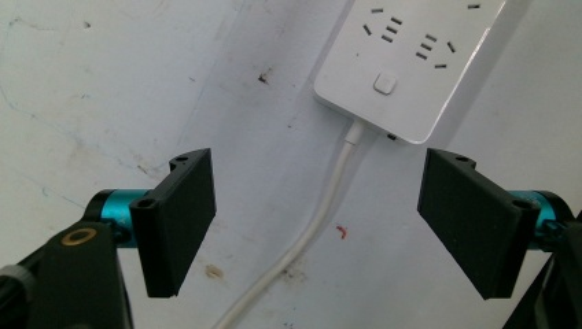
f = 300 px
- How far away from the viewer does the surface at (169, 261) sit (cm)? Reply in plain English.
- The depth is 7.4 cm.
- Do you think the button @ (385, 84) or the surface at (352, 161) is closer to the camera? Reply in plain English.
- That's the button @ (385, 84).
- Range to the surface at (461, 306) (cm)? Reply in plain English.
- Around 23.1 cm.
